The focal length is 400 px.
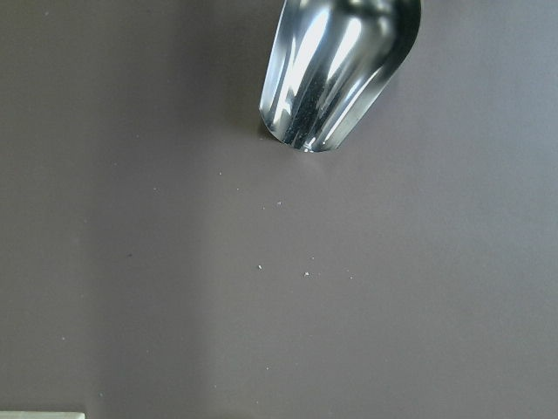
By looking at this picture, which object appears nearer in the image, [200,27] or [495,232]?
[200,27]

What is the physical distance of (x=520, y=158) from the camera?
0.342 m

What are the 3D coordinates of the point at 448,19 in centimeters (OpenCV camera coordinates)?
(13.8, -15.4, 32.9)

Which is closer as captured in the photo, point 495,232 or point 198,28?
point 198,28

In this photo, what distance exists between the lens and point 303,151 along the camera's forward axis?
0.333 m

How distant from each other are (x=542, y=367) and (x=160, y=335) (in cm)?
33.8

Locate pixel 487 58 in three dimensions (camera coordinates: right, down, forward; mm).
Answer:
(172, -124, 333)

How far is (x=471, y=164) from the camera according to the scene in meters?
0.340

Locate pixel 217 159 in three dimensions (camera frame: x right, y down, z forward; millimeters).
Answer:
(-51, -40, 331)

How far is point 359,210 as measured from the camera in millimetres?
339

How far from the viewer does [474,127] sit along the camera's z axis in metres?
0.338

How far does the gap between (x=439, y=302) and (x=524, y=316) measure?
0.078 meters

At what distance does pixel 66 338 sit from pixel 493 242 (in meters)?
0.371

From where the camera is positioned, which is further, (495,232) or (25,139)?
(495,232)

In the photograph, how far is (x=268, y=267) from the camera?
340 mm

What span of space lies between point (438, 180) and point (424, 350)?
0.488 feet

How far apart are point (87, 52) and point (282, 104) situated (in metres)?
0.160

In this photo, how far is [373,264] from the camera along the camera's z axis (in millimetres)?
344

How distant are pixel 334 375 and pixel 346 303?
0.214ft

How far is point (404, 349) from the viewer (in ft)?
1.153

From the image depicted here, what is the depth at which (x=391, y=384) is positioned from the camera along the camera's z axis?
1.161 ft
